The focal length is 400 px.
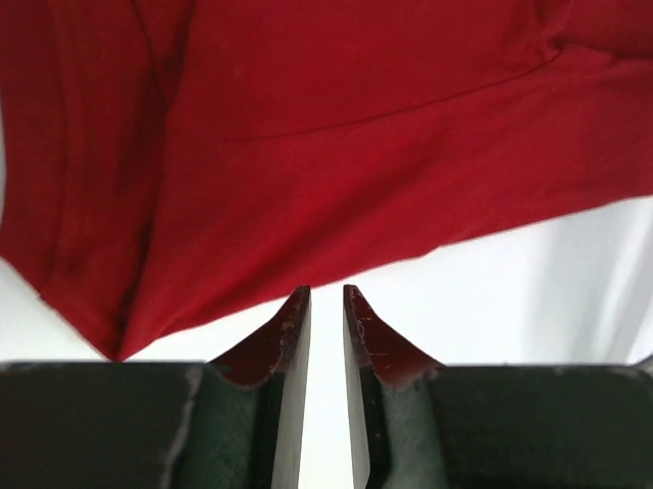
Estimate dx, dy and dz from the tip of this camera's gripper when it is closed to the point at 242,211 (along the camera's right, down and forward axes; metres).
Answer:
(-0.038, -0.032, 0.031)

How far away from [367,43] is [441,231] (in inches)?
4.58

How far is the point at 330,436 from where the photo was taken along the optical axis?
282 millimetres

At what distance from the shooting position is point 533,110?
0.240 m

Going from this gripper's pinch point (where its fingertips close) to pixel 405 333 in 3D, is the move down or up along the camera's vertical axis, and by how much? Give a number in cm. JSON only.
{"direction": "down", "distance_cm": 4.6}

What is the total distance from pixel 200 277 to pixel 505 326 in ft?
0.867

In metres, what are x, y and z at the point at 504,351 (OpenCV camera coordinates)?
(0.155, 0.097, 0.352)

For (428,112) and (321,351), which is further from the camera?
(321,351)

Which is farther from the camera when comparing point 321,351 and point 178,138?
point 321,351

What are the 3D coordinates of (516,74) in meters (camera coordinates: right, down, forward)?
(0.104, -0.094, 0.222)

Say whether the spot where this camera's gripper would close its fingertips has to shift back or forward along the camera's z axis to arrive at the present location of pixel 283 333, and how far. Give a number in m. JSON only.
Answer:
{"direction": "back", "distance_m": 0.053}

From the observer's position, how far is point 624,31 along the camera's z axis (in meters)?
0.257

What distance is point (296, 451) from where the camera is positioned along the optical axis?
0.301 feet

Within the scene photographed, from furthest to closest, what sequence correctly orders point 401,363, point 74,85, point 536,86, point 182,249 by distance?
point 536,86 > point 182,249 > point 74,85 > point 401,363

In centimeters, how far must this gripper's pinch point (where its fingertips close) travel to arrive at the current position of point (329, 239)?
6.2

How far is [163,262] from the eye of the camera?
0.570ft

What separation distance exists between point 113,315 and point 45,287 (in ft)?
0.095

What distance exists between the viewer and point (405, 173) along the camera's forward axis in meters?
0.209

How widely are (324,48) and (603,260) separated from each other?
0.348m

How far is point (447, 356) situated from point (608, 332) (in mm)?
262

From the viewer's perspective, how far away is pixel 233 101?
16.1 cm

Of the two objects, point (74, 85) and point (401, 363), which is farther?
point (74, 85)

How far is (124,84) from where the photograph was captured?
146 millimetres

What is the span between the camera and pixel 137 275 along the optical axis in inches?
6.90

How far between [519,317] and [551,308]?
4.5 cm

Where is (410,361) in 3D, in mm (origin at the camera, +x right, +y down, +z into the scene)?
(16, 24, 80)

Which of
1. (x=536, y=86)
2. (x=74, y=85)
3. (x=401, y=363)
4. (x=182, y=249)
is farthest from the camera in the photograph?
(x=536, y=86)
